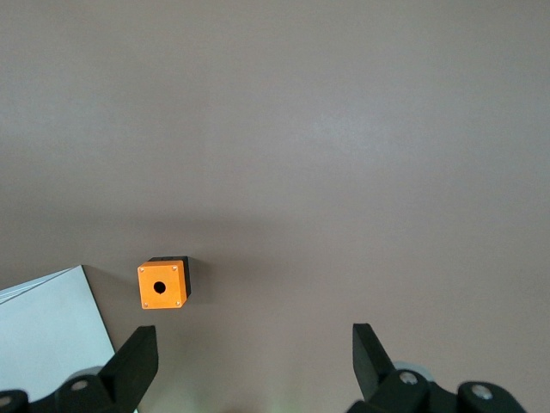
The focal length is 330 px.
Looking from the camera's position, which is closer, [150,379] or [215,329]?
[150,379]

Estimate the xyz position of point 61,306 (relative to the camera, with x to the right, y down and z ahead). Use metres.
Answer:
(-0.365, 0.167, 0.558)

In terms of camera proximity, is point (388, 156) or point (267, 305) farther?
point (267, 305)

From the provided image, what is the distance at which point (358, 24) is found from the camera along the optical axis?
1.876ft

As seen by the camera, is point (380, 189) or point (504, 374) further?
point (504, 374)

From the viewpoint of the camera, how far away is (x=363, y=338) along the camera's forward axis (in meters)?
0.134

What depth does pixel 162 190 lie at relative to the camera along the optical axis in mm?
623

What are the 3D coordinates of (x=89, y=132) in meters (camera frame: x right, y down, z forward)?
(-0.348, -0.139, 0.613)

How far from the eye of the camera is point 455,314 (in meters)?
0.637

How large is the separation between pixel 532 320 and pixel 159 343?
2.395 ft

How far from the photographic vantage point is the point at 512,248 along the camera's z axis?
61.6cm

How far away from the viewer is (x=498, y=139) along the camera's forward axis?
0.591 m

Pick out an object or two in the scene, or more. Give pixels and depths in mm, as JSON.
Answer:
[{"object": "white boxy cabinet", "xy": [47, 327], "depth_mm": 518}]

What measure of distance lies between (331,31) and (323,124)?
159 millimetres

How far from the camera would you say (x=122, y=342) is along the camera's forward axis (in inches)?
26.20

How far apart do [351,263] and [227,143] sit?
1.057 ft

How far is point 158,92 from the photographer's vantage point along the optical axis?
1.965 feet

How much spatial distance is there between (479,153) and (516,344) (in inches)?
14.97
